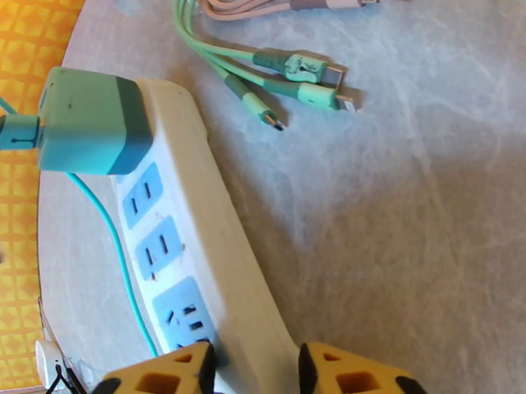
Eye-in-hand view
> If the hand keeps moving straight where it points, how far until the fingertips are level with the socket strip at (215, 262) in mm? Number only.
18
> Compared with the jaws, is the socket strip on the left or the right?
left
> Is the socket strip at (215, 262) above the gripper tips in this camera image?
yes
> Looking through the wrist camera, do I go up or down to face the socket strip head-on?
up
